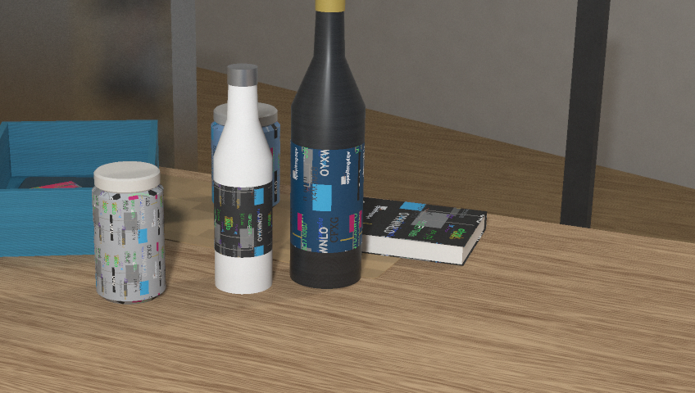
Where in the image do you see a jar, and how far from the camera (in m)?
(129,232), 1.193 m

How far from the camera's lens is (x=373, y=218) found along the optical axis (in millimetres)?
1415

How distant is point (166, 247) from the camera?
4.519 feet

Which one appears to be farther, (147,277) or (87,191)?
(87,191)

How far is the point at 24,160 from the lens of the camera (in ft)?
5.255

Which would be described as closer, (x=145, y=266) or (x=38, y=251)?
(x=145, y=266)

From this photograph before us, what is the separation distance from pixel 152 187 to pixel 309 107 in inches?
6.81

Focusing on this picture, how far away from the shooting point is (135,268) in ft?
3.955

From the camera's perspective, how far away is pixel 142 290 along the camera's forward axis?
3.986ft

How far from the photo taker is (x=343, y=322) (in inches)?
46.93

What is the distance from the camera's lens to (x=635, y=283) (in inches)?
51.35

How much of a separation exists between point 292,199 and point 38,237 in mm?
293

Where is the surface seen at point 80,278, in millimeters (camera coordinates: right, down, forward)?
(-280, 86, 1284)

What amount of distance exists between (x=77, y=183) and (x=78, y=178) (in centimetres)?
2.1

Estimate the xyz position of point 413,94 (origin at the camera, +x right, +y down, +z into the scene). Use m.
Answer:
(0.290, -0.449, 5.377)

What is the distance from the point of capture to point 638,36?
4.551 metres

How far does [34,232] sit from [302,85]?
347 millimetres

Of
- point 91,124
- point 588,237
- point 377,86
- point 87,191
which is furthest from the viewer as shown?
point 377,86
